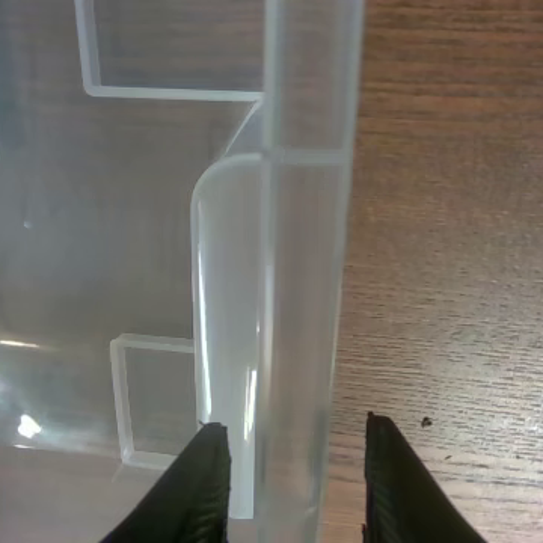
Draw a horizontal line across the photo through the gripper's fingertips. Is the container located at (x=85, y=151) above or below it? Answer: above
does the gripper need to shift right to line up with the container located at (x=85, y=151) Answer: no
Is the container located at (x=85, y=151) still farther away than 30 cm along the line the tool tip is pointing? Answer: no
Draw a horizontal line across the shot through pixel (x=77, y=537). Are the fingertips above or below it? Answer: above
